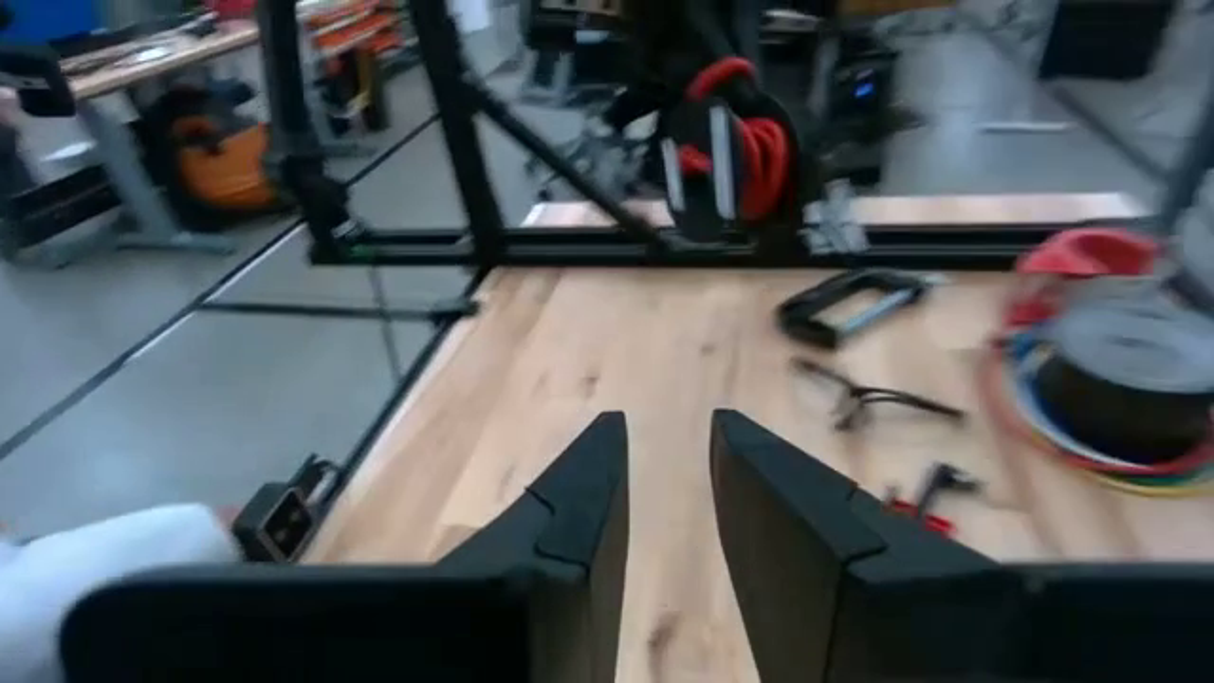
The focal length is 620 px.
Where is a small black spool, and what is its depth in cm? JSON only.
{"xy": [1127, 370], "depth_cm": 41.9}
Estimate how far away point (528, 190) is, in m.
2.678
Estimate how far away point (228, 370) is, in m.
2.050
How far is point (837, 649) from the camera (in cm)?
6.1
